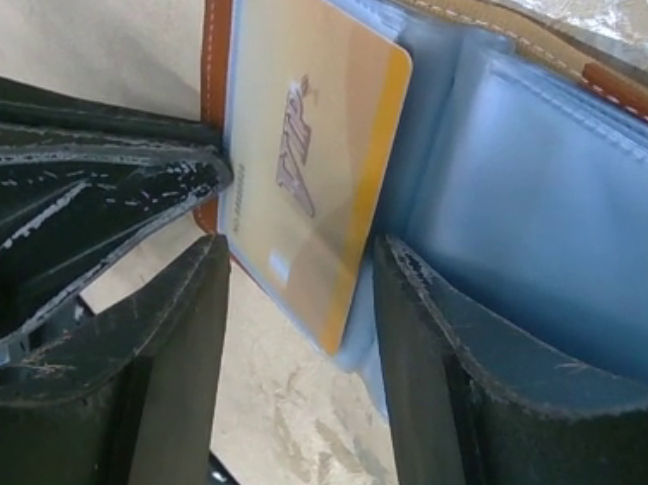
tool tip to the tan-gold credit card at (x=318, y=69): 1.6 inches
